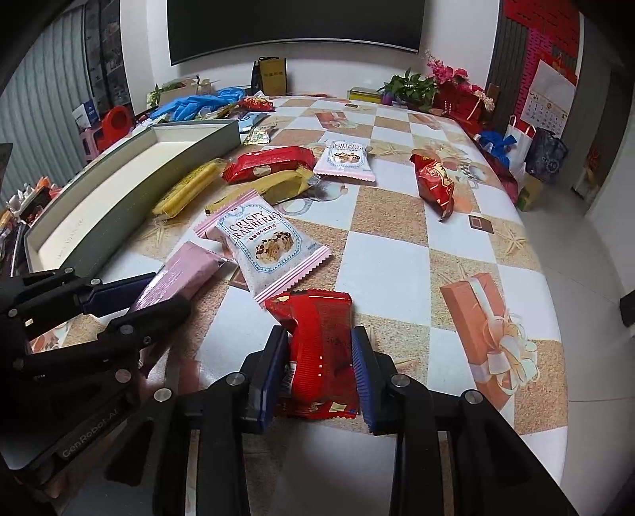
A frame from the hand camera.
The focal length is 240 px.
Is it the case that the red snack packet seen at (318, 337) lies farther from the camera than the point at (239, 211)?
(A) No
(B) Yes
A
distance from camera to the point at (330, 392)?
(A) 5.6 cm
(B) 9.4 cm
B
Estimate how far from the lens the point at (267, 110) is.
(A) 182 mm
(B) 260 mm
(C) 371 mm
C
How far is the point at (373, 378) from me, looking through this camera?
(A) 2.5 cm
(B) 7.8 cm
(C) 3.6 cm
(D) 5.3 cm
B
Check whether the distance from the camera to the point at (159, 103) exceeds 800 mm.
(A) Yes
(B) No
A
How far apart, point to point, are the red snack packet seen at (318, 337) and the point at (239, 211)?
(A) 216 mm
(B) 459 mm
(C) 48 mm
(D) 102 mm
D
